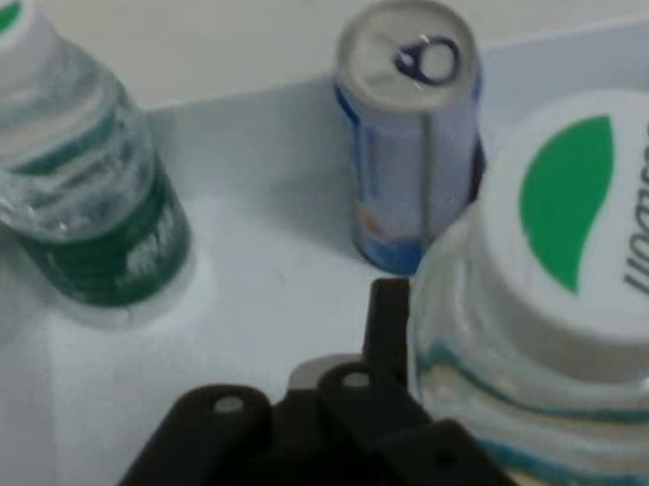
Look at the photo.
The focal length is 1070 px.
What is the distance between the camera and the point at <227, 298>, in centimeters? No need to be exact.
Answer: 46
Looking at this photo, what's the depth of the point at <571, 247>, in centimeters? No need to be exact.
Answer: 13
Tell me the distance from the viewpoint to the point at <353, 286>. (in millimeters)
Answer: 460
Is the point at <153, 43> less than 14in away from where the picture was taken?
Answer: no
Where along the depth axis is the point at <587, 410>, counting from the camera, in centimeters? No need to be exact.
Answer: 15
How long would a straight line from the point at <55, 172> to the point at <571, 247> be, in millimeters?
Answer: 243
